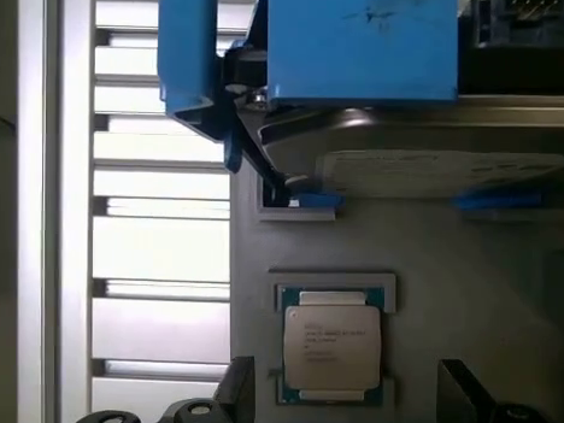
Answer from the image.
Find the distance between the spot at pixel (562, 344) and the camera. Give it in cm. 20.7 cm.
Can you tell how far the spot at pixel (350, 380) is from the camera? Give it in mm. 201 mm.
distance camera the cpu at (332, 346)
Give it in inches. 8.0 in.
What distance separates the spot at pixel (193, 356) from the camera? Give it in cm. 22.7 cm.
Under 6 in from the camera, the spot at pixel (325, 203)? No.
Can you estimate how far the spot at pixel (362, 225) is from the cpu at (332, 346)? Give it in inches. 2.2 in.
